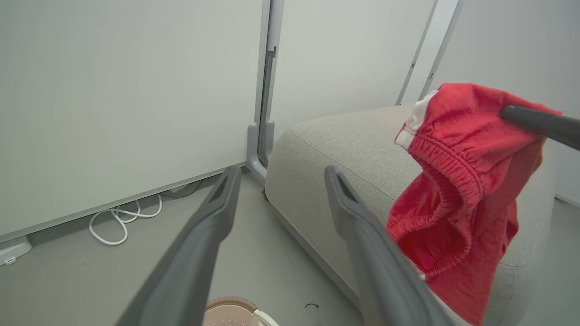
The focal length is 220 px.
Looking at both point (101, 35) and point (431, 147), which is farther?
point (101, 35)

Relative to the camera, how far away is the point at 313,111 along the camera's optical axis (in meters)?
0.995

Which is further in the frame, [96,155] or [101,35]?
[96,155]

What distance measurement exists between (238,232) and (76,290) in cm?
39.1

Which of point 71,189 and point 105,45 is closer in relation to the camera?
point 105,45

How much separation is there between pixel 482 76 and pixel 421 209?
1328mm

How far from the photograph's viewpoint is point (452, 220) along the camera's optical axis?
0.589 ft

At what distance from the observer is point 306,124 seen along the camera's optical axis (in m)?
0.589

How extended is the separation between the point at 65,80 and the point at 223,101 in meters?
0.363

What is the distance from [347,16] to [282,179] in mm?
703

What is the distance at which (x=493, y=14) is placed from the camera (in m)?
1.004

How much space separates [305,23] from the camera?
2.444ft

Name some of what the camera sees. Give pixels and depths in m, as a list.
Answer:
- seat [344,145]: 0.488 m
- hanging garment [453,180]: 0.159 m

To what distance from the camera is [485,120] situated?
0.532 ft

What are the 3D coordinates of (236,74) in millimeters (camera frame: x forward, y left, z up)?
(676, 162, 251)

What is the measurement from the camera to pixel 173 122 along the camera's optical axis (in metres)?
0.621

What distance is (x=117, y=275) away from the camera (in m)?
0.515

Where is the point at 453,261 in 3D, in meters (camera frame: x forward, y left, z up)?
(0.202, -0.154, -0.100)
